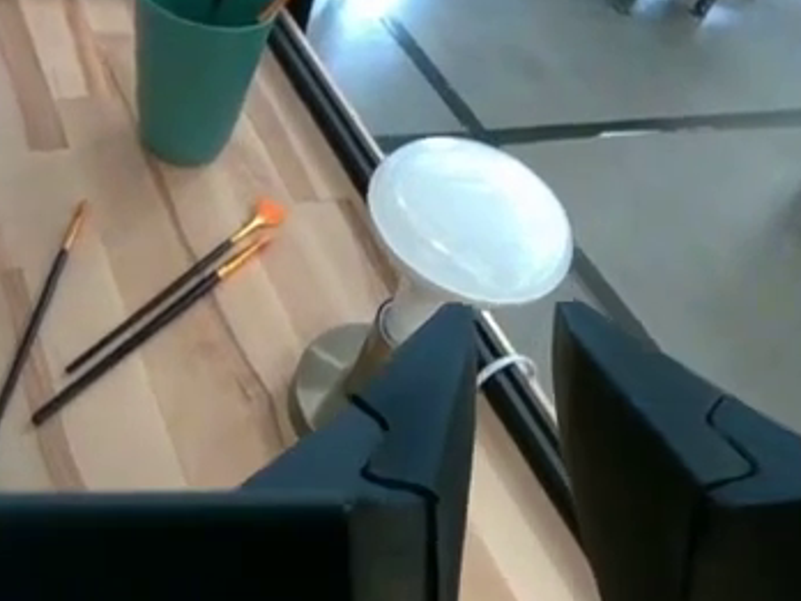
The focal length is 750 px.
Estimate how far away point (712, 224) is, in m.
2.361
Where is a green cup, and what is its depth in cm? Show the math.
Position in the image: (199, 42)
Edge pixels: (136, 59), (258, 59)
Span in the image = 258 - 136 = 122 px
Physical span: about 7.5 cm
Depth = focal length * physical span / span in the image = 750 * 7.5 / 122 = 46.1 cm
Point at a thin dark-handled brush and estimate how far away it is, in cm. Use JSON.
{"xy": [81, 210], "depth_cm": 45.9}
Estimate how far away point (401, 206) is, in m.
0.315
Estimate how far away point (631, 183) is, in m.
2.379
